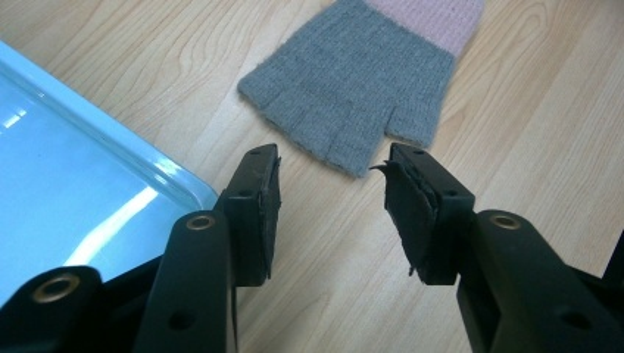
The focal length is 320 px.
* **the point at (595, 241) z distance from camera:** 19 centimeters.
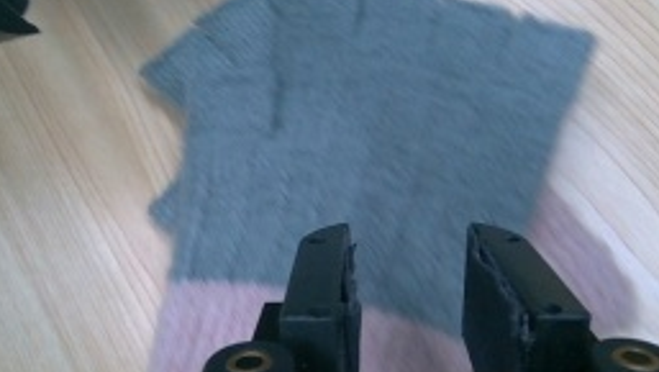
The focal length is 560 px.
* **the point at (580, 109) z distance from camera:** 18 centimeters.
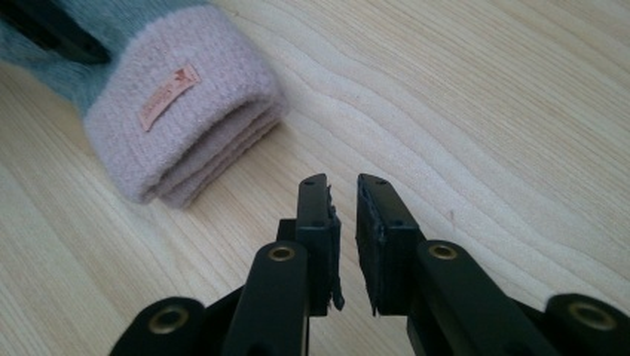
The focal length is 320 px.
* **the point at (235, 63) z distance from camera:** 14 centimeters.
